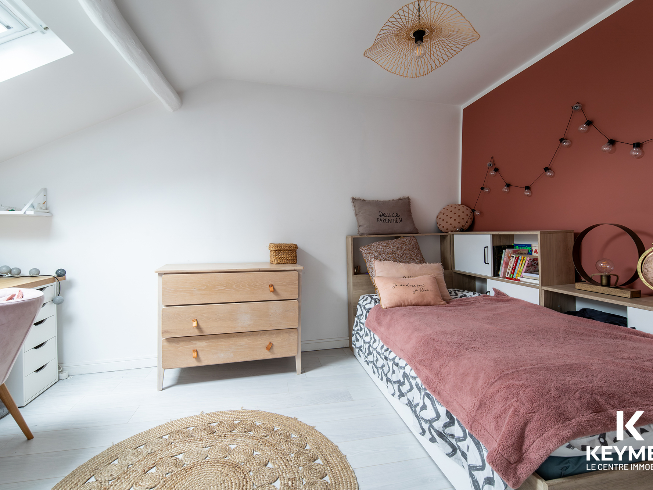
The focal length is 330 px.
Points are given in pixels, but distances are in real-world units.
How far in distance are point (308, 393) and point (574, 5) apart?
278 cm

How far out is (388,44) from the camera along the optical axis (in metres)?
1.85

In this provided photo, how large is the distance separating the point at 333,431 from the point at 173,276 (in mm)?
1352

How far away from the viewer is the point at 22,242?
7.60ft

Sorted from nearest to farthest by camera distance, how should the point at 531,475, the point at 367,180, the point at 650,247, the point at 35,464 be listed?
the point at 531,475 → the point at 35,464 → the point at 650,247 → the point at 367,180

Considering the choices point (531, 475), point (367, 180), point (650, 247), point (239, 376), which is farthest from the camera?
point (367, 180)

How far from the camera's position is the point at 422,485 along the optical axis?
132 centimetres

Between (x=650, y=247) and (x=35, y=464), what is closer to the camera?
(x=35, y=464)

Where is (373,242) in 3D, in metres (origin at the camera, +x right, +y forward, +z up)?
(0.43, 2.92, 0.02)

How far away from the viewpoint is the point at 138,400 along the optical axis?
2025mm

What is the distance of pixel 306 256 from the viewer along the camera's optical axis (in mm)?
2841

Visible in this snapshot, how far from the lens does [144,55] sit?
1.90 m

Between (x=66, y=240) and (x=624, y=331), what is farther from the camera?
(x=66, y=240)

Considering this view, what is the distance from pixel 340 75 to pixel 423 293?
182 cm

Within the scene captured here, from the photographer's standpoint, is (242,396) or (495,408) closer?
(495,408)

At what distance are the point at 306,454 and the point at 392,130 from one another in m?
2.64

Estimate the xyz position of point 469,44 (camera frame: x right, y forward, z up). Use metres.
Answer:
(0.94, 2.13, 1.32)

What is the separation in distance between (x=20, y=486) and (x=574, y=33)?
376 cm

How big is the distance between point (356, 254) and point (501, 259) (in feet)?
3.83

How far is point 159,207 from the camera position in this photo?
8.37ft

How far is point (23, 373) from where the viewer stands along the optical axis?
195cm

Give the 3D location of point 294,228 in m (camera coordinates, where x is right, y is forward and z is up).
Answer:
(-0.27, 2.81, 0.15)

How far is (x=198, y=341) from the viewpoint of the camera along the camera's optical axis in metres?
2.19
